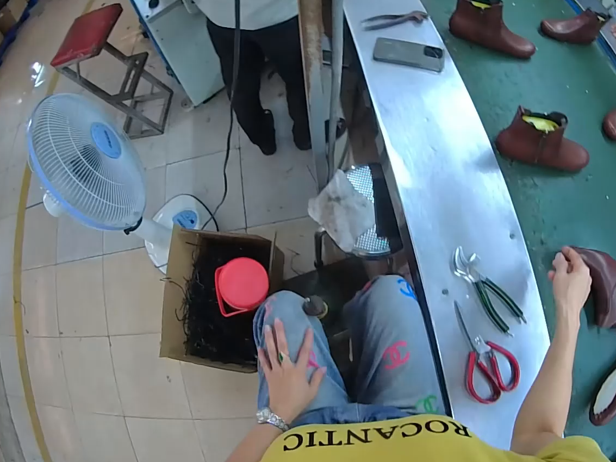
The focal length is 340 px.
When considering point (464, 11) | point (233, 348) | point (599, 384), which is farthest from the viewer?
point (233, 348)

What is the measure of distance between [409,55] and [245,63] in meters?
0.591

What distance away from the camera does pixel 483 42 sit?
702mm

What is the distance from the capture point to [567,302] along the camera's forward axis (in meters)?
0.382

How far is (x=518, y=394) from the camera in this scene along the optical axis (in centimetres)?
46.7

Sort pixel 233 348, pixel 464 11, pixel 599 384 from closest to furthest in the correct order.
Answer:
pixel 599 384
pixel 464 11
pixel 233 348

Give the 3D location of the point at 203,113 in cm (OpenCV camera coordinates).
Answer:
(-55.6, -59.1, 159.5)

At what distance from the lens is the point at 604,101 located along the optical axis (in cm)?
64.1

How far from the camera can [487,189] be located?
0.591 m

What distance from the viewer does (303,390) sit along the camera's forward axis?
512 millimetres

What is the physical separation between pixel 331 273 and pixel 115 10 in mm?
1423

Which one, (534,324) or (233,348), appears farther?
(233,348)

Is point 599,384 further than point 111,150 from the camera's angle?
No

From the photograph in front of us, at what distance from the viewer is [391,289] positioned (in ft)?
1.861

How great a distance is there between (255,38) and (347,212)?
0.618 meters

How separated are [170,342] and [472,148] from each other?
3.404 feet

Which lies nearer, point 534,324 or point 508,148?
point 534,324

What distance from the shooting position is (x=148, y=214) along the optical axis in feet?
4.721

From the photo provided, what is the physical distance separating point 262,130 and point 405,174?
2.913ft

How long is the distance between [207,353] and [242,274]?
1.365 feet

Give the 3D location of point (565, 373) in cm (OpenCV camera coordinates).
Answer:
(35.5, 21.5, 33.8)

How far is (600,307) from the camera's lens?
49.2 centimetres

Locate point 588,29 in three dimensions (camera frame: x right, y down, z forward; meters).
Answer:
(0.886, -0.657, 0.638)
